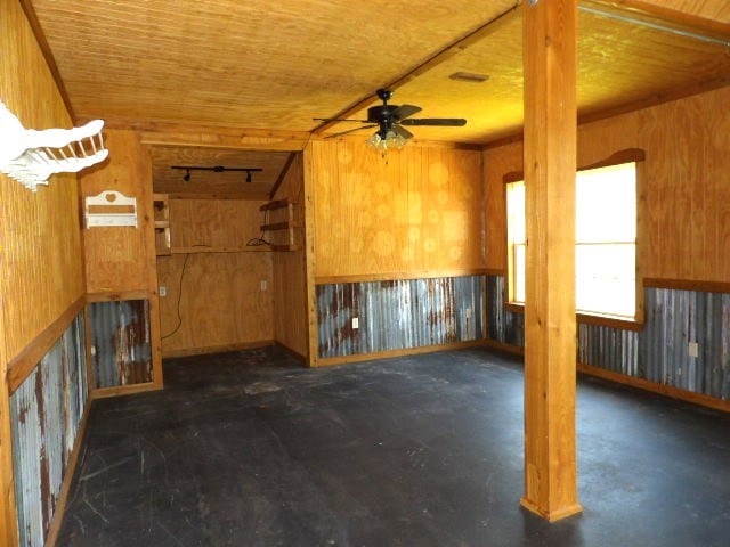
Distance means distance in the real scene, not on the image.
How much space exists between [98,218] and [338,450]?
10.5 feet

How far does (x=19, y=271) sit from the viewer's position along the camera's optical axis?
2141 millimetres

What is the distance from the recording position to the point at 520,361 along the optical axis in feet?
18.2

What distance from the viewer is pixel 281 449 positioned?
341 cm

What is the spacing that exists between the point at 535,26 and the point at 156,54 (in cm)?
228

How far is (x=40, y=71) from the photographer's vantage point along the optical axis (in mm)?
2908

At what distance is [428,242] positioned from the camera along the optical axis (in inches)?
245

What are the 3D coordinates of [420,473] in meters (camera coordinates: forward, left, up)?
(2.98, -0.33, -1.18)

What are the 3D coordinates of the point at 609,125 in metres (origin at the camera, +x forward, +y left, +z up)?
(4.75, -2.30, 1.39)

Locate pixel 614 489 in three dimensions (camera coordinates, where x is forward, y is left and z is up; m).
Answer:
(2.71, -1.33, -1.16)

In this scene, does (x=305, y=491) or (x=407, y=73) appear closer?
(x=305, y=491)

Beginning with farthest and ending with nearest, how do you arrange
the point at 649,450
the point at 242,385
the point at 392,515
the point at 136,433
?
1. the point at 242,385
2. the point at 136,433
3. the point at 649,450
4. the point at 392,515

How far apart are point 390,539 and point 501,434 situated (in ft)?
4.82

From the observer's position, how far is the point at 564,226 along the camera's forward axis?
2.36 meters

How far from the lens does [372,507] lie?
8.55 ft

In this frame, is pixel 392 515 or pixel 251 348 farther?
pixel 251 348

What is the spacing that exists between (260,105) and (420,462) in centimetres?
320

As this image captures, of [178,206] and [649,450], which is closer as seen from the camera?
[649,450]

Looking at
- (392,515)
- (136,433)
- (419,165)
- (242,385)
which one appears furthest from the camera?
(419,165)

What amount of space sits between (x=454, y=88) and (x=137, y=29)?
2387 millimetres

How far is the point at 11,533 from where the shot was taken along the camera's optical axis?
5.50 feet

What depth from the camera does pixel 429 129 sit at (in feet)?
18.1

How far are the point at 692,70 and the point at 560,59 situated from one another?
2.12 metres
